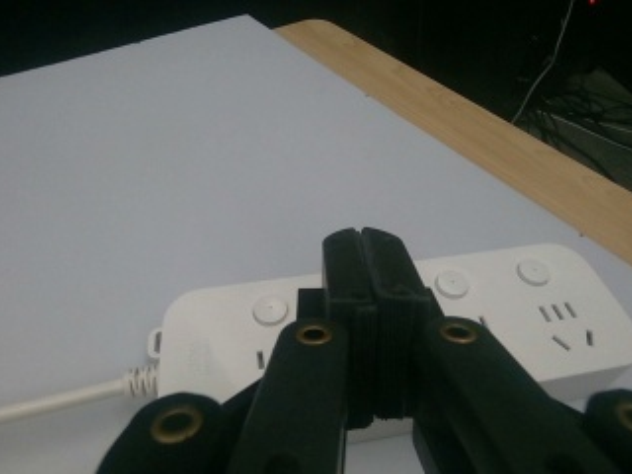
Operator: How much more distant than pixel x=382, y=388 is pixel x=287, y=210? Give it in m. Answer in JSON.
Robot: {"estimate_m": 0.20}
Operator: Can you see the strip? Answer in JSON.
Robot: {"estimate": true}
